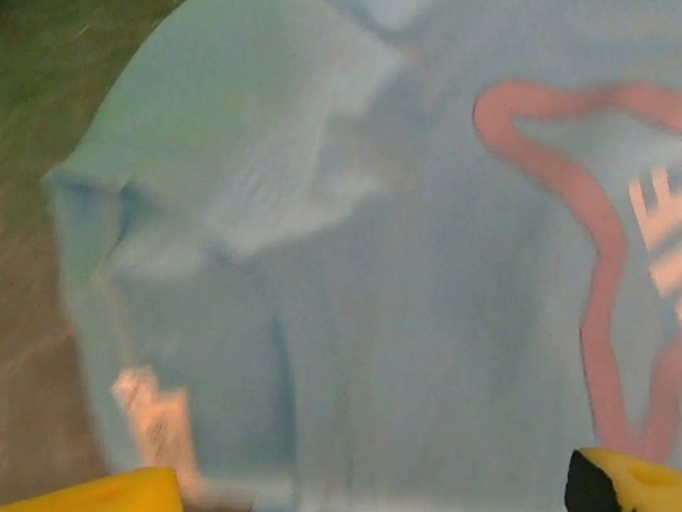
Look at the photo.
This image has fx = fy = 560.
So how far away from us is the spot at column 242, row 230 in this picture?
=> 18.2cm.
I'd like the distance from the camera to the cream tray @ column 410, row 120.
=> This image doesn't seem to have a cream tray in it.
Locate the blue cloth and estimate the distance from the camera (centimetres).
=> column 386, row 356, 18.6cm
